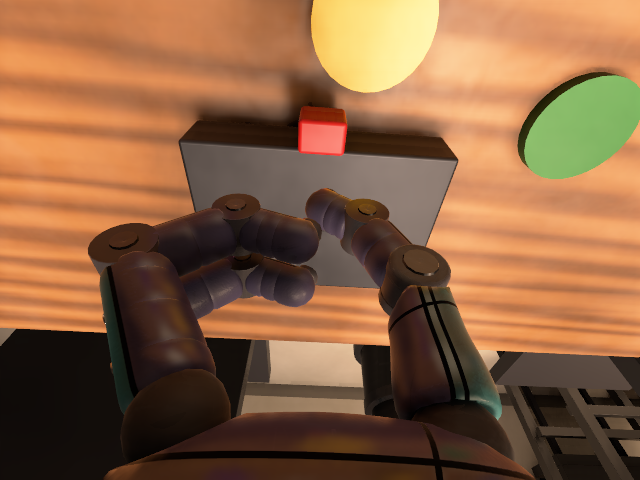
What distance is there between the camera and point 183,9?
140 millimetres

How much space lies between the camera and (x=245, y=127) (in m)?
0.166

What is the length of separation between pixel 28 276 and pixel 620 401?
259.4 cm

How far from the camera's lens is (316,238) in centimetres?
6.6

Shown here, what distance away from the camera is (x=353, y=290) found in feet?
0.859

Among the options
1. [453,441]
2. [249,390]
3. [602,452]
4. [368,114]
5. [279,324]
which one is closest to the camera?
[453,441]

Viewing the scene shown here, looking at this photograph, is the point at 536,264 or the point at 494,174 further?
the point at 536,264

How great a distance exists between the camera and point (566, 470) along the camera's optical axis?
148.5cm

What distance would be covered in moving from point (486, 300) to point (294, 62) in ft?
0.793

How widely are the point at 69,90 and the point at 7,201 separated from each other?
10.5 cm

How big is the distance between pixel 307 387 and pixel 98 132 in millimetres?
2039

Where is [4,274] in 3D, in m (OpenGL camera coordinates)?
(-0.261, -0.029, -0.253)

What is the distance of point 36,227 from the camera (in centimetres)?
22.1

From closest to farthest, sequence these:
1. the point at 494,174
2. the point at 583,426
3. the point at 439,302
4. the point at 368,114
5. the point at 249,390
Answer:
the point at 439,302 < the point at 368,114 < the point at 494,174 < the point at 583,426 < the point at 249,390

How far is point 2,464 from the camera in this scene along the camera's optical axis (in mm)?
429

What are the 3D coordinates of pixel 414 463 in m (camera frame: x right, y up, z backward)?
(0.009, -0.022, -0.031)

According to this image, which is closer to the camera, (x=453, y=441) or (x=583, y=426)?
(x=453, y=441)

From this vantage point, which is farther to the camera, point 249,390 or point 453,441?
point 249,390

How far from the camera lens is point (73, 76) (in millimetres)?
158

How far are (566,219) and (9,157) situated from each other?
0.363 metres

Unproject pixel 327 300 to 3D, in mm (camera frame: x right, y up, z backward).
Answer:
(7, -53, -271)

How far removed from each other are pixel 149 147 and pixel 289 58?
9.8 centimetres

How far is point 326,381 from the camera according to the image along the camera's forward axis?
6.333 ft
